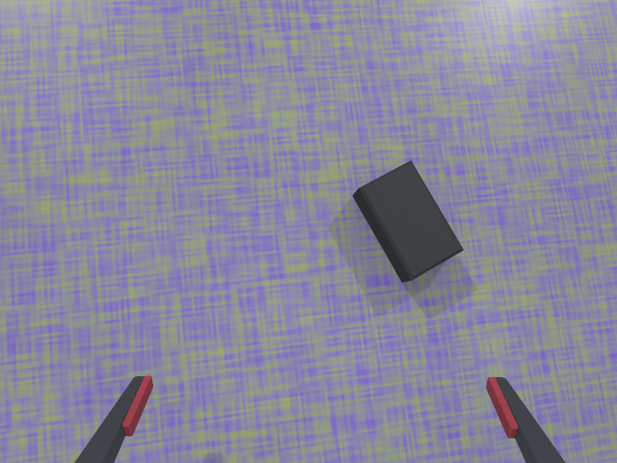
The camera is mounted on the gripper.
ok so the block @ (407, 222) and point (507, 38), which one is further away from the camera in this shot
Point (507, 38)
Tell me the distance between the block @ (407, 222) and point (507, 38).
Around 9.9 cm
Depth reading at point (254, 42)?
Around 19.9 cm
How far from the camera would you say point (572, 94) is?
Around 21.1 cm
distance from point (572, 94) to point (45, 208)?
Around 21.6 cm
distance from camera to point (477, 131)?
Around 20.3 cm
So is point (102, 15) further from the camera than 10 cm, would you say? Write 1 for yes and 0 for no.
1
